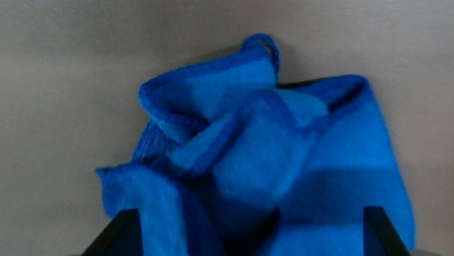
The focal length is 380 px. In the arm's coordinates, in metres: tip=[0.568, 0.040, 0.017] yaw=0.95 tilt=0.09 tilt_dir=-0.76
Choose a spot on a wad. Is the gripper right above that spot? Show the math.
Wad: at (255, 172)
Where the gripper would land: (252, 215)
Error right in the image: about 0.003 m
Error up in the image: about 0.025 m
Image right, in the arm's axes = (cos(yaw), sin(yaw)) = (cos(0.95), sin(0.95)) = (0.582, 0.813)
Image up, in the arm's axes = (-sin(yaw), cos(yaw)) = (-0.813, 0.582)
Move = error right * image right + error up * image up = 0.003 * (0.582, 0.813) + 0.025 * (-0.813, 0.582) = (-0.019, 0.017) m
Target = tip + move = (0.568, 0.040) + (-0.019, 0.017) = (0.549, 0.057) m
Length of the move = sqrt((-0.019)^2 + 0.017^2) = 0.025 m
Lined up (within 0.02 m)? 0.025 >= 0.02, so no
